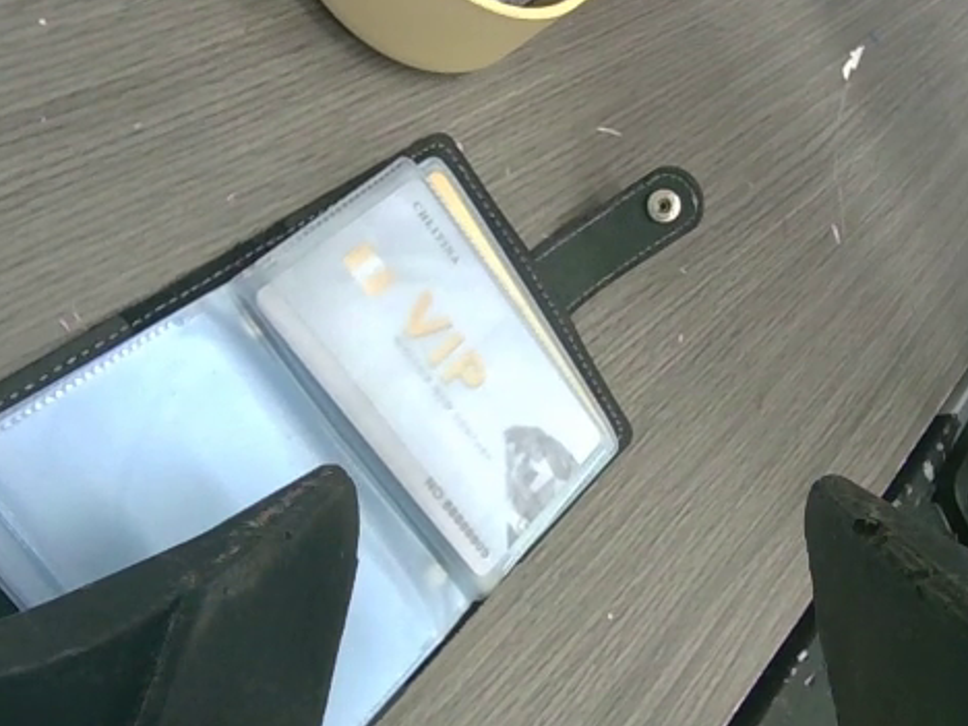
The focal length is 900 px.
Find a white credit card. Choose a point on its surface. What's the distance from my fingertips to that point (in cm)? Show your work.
Where the fingertips would meet: at (578, 491), depth ≈ 14.9 cm
White credit card: at (396, 305), depth ≈ 21.0 cm
Ahead = object depth − fingertip depth = 21.0 − 14.9 = 6.1 cm
Right of the fingertips ≈ -4.4 cm
Down from the fingertips ≈ -3.6 cm
Distance = √(ahead² + right² + down²) = √(6.1² + (-4.4)² + (-3.6)²) = 8.3 cm
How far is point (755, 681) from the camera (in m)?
0.29
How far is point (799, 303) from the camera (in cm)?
34.1
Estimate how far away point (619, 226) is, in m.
0.27
